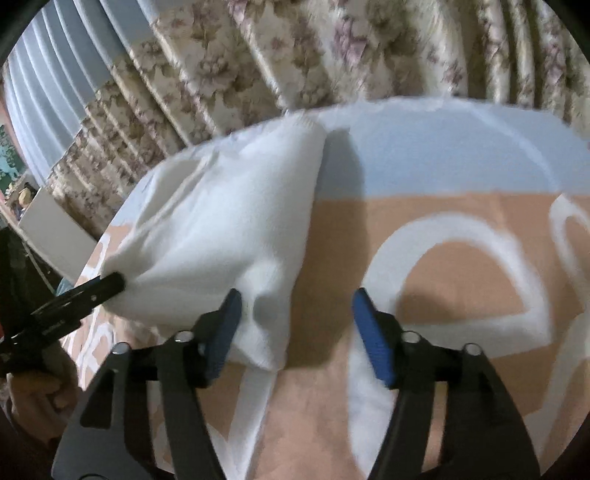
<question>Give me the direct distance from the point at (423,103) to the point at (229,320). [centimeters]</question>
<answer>About 39.4 centimeters</answer>
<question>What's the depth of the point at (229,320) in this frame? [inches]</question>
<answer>About 3.7 inches</answer>
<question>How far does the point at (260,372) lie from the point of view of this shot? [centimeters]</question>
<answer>About 13.5 centimeters</answer>
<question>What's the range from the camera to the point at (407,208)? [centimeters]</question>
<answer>About 17.4 centimeters</answer>
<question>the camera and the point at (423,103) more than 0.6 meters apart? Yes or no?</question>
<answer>No</answer>
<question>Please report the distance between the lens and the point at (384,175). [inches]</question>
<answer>About 8.1 inches</answer>
